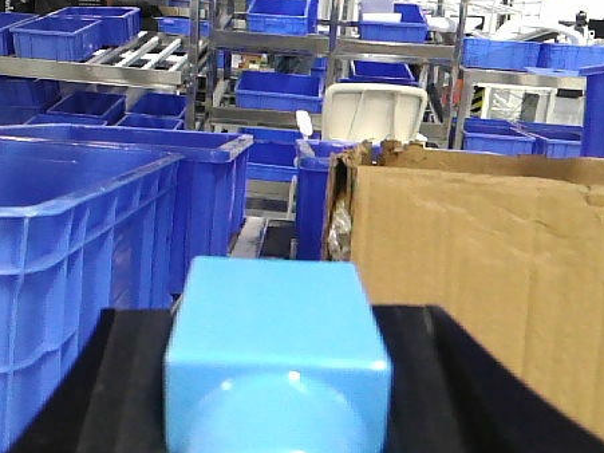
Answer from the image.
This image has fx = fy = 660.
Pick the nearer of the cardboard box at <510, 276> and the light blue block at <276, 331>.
The light blue block.
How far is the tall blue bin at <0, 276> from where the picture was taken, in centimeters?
About 31.5 centimeters.
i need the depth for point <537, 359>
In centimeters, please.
About 42.3 centimeters.
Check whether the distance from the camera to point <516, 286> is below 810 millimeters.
Yep.
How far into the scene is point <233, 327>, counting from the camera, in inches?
About 3.6 inches.
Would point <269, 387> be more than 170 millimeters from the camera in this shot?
Nope.
